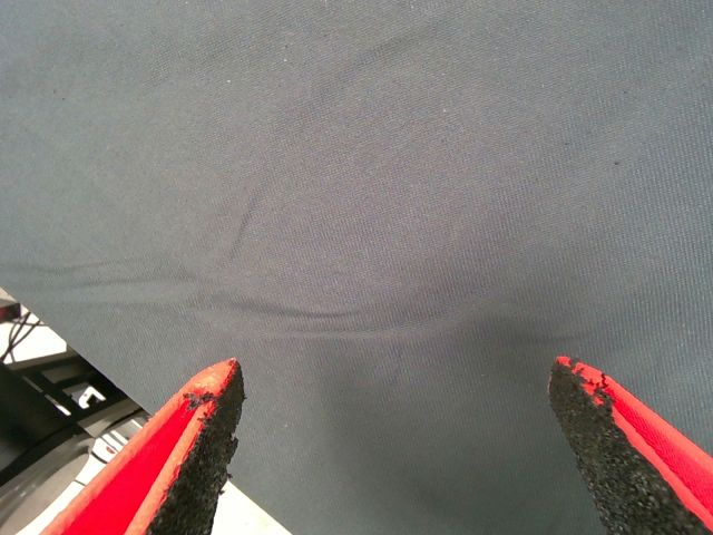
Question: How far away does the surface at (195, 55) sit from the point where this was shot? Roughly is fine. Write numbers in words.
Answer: Fifteen centimetres.

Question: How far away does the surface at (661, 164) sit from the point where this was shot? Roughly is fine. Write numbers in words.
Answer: Thirteen centimetres.

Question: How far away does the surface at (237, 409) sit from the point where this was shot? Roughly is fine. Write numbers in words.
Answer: Nine centimetres.

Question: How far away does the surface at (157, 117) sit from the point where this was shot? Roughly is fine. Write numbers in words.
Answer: Sixteen centimetres.

